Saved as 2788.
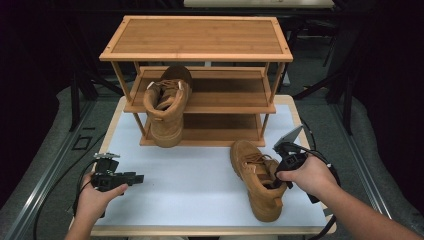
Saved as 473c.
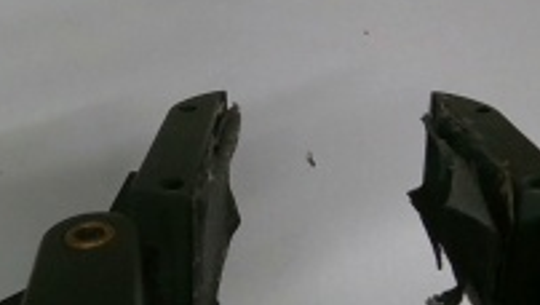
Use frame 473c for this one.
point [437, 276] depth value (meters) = 0.18
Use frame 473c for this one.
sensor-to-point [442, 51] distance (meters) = 0.21
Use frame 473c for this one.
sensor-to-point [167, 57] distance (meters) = 0.17
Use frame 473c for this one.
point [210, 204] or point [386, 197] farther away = point [386, 197]
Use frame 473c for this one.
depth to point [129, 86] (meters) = 0.17
